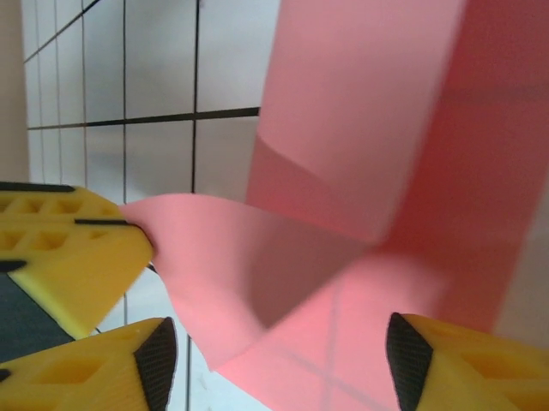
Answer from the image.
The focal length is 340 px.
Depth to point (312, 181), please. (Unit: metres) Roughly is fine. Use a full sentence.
From the viewpoint of this photo, point (312, 181) is 0.13 m away.
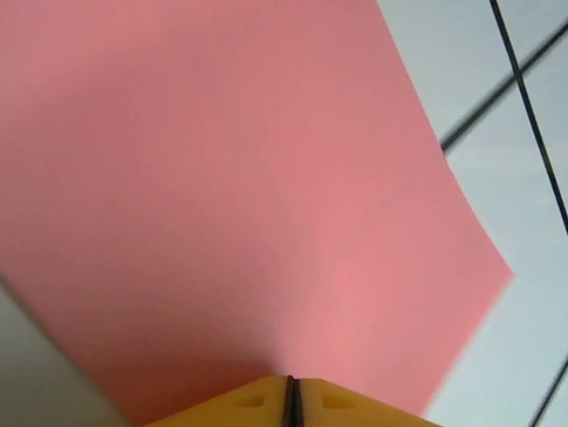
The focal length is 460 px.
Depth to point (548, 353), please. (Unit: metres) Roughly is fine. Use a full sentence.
From the viewpoint of this photo, point (548, 353) is 0.16 m away.
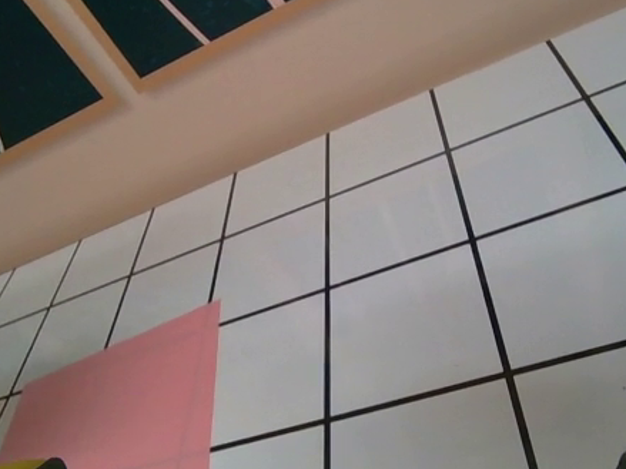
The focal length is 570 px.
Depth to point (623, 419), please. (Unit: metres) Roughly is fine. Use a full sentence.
From the viewpoint of this photo, point (623, 419) is 0.23 m away.
